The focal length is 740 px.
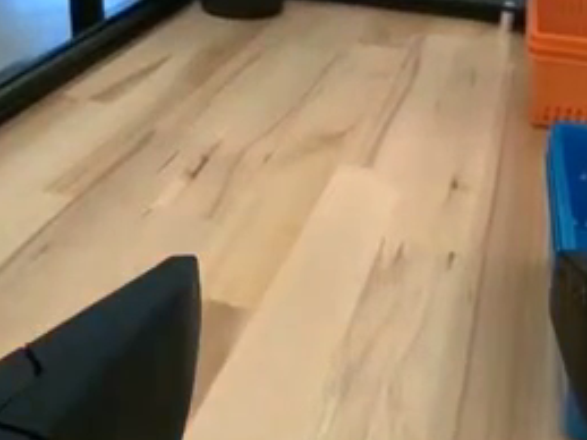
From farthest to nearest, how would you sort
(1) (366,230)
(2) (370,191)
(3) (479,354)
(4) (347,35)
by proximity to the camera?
(4) (347,35)
(2) (370,191)
(1) (366,230)
(3) (479,354)

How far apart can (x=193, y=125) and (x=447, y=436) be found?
0.288 meters

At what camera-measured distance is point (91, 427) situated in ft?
0.229

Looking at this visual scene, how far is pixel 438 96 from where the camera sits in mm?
559

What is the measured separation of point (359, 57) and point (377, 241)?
0.265 m

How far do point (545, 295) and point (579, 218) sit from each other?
0.046 m

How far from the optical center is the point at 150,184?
0.440 m

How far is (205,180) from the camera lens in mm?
447

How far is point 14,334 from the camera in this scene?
13.10 inches

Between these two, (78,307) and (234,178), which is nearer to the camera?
(78,307)

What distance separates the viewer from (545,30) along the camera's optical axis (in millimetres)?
604

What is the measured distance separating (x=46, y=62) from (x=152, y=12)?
5.92 inches

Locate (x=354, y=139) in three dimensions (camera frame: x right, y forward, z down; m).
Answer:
(0.042, 0.494, -0.055)

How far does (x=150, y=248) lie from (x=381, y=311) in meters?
0.125

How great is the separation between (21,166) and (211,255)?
0.151 meters

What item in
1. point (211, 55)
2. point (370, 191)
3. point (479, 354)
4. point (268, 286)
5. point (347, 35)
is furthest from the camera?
point (347, 35)

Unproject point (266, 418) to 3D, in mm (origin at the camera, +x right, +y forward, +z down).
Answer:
(-11, 299, 78)

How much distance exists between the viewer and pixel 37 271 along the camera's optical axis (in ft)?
1.211

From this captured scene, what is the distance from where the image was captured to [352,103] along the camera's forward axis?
0.543 m

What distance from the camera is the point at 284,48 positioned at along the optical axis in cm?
63.3

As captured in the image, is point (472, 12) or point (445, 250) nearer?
point (445, 250)

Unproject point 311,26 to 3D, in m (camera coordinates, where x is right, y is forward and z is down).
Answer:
(0.017, 0.681, -0.183)

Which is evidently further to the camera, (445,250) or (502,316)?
(445,250)
